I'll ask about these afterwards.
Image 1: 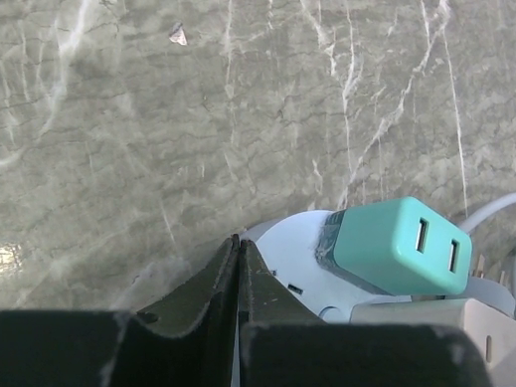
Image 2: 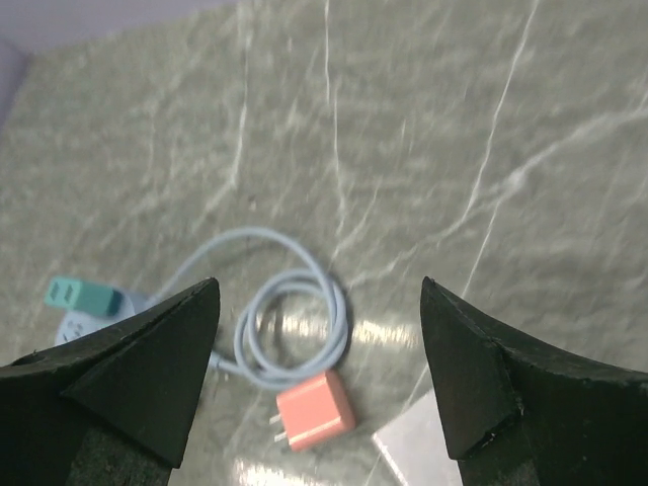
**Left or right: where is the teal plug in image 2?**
Left.

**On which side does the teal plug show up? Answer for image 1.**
Right.

